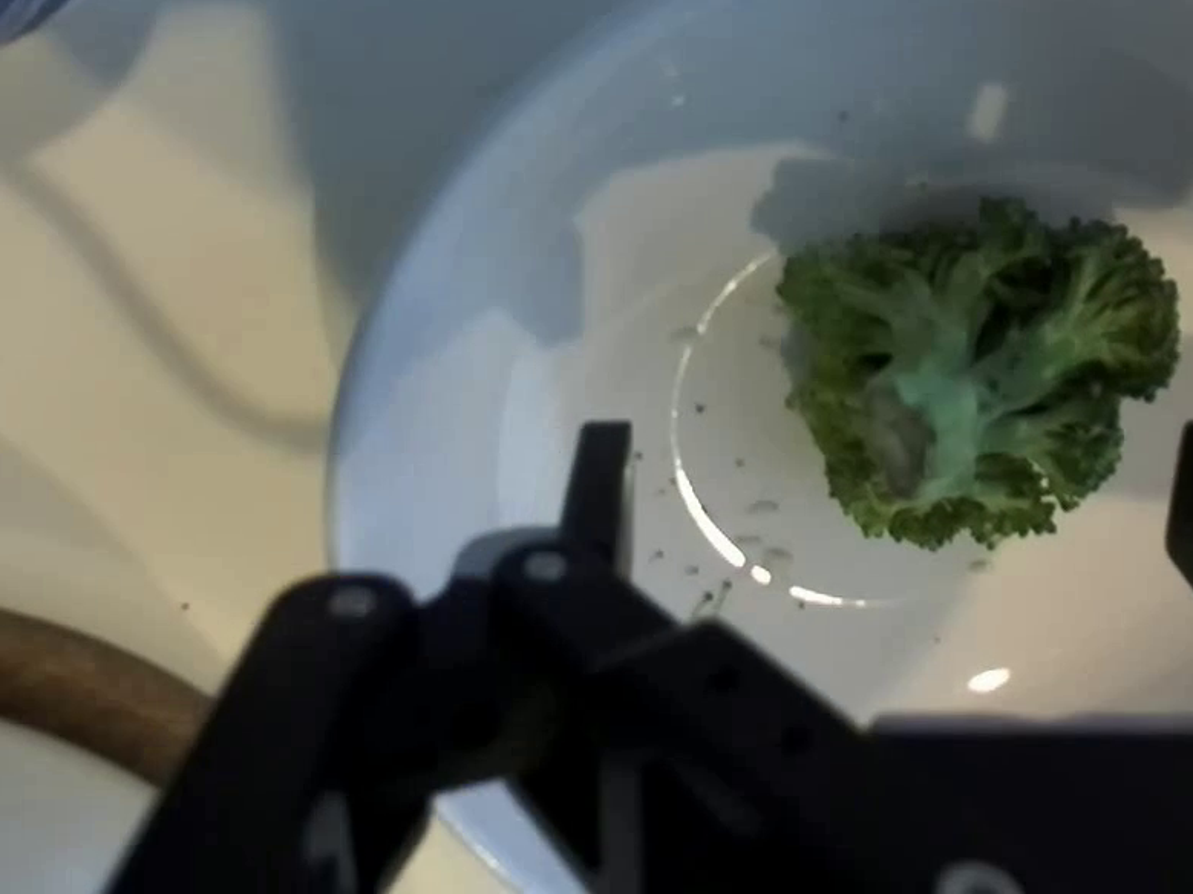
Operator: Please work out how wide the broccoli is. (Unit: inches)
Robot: 2.5in
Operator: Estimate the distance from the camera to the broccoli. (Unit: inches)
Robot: 6.6in
